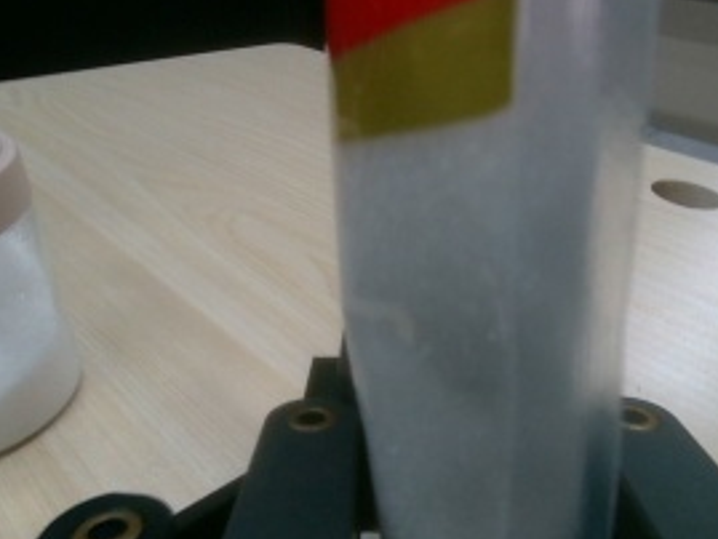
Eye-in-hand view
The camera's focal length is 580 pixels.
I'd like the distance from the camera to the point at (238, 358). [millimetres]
It's about 246mm away.
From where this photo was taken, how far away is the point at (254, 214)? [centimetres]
Estimated at 35.7cm.
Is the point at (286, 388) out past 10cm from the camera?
yes
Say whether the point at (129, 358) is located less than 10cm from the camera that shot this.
no
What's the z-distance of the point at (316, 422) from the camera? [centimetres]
That's 8.0cm.
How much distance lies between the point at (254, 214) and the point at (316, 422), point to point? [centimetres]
Straight line: 28.8cm.
